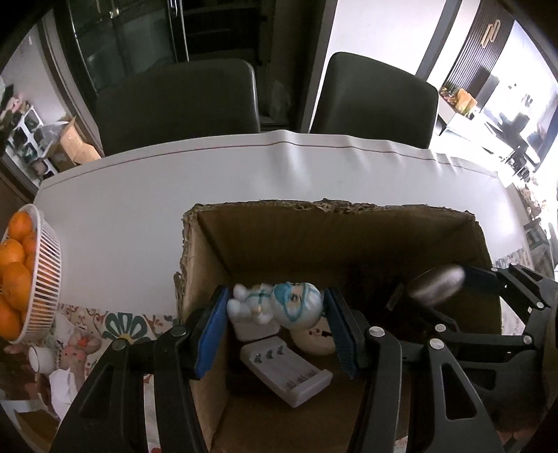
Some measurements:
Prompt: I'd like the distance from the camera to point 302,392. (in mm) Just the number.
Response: 126

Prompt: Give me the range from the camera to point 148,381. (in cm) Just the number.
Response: 18.7

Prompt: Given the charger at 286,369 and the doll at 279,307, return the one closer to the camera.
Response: doll

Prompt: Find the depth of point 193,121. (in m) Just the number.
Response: 0.346

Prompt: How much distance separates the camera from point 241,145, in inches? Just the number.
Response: 13.4

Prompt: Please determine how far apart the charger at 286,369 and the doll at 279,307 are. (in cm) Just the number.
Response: 10.3

